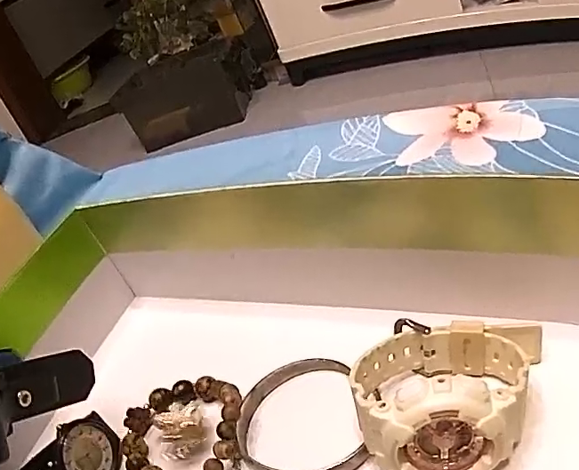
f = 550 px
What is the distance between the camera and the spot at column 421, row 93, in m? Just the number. 1.504
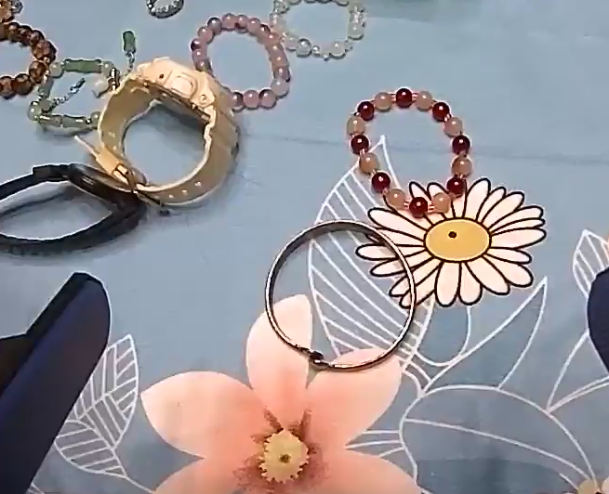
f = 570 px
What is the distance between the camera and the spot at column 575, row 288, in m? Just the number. 0.215
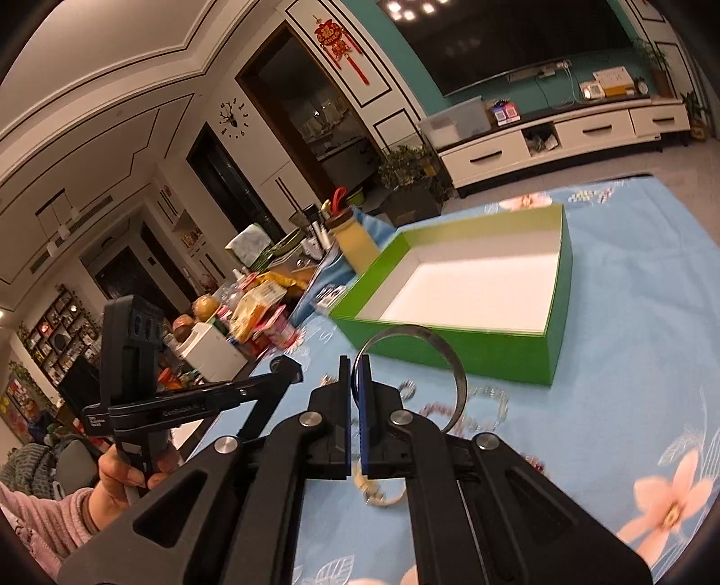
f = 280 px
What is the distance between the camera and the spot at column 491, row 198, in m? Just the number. 1.565
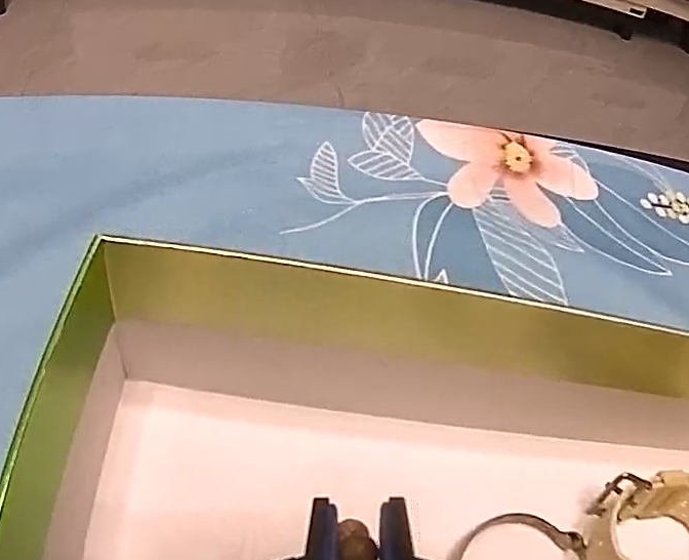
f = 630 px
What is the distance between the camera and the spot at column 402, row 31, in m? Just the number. 1.475
